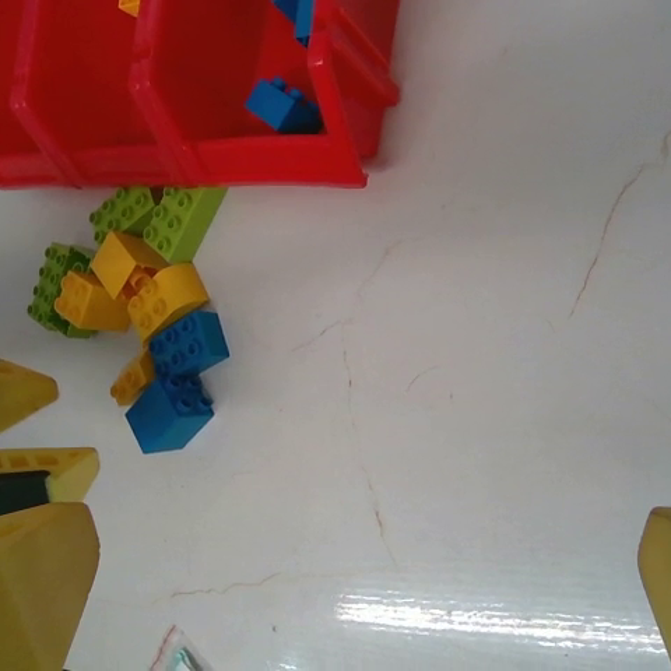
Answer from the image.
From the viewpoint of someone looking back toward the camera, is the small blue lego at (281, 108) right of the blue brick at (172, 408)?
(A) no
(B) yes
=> A
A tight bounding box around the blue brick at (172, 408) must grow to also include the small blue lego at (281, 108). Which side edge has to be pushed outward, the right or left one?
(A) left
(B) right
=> B
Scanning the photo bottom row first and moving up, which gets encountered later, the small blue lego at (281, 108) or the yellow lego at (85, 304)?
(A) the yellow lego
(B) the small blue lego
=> B
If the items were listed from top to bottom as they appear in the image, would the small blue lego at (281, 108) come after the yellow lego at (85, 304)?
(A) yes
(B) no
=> B
